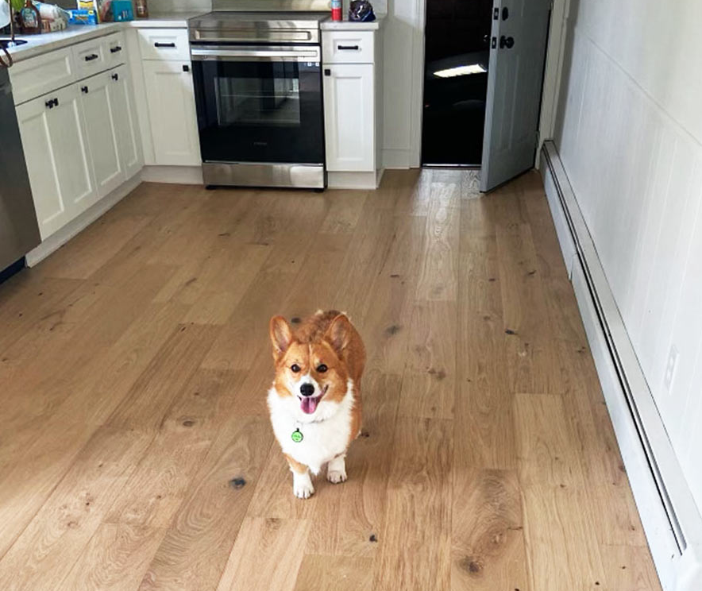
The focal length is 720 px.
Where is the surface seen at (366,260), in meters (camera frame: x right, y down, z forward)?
(0.07, -0.17, 3.46)

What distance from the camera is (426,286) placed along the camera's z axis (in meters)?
3.20

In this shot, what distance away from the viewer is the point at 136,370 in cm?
257

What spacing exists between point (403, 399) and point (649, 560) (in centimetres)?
90

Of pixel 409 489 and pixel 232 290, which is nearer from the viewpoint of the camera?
pixel 409 489

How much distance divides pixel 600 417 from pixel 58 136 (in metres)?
2.78

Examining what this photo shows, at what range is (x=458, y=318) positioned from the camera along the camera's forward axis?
2.91 m

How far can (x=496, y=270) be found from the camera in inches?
131

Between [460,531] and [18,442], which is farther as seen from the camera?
[18,442]

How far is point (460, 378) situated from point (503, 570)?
86 cm

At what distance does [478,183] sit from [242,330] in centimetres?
232

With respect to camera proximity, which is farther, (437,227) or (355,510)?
(437,227)

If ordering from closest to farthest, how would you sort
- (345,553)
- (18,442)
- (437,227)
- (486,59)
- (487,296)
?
1. (345,553)
2. (18,442)
3. (487,296)
4. (437,227)
5. (486,59)

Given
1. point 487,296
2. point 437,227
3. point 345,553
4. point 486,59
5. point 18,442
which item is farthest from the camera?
point 486,59

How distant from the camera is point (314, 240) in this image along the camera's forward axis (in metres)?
3.70

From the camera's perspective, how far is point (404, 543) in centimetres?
181

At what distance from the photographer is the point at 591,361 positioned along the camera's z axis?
2.59 metres

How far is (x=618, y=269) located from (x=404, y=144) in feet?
8.28

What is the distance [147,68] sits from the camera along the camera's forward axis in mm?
4322

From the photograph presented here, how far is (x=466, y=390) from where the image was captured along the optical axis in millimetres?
2435

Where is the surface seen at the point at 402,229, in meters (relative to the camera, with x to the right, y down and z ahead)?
(0.27, -0.35, 3.86)

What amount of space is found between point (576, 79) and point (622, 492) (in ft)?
8.85

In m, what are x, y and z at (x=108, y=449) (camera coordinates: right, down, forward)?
(-0.72, 0.46, 2.16)
